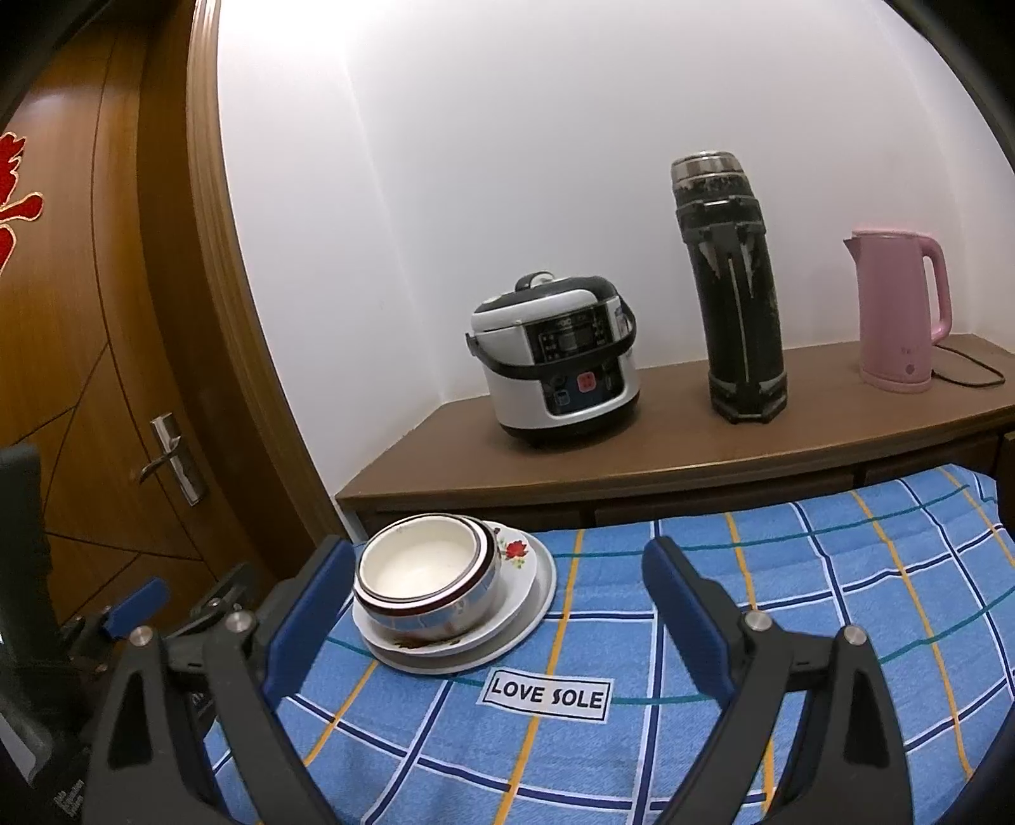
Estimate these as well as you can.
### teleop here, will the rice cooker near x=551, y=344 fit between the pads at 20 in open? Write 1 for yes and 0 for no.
1

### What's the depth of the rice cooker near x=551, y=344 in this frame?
The depth is 44.1 cm.

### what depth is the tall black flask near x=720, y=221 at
Its depth is about 32.6 cm.

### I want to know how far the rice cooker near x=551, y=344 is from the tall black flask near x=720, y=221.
Around 25.0 cm, point to point.

